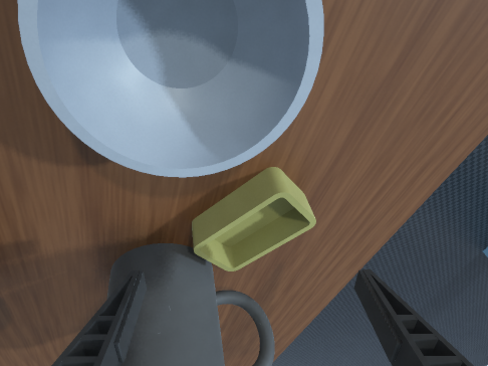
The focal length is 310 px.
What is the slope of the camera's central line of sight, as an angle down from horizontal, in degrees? around 47 degrees
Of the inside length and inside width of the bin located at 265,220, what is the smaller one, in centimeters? around 3.3 centimeters
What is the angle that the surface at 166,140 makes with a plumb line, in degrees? around 19 degrees
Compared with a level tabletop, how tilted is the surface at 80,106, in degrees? around 84 degrees
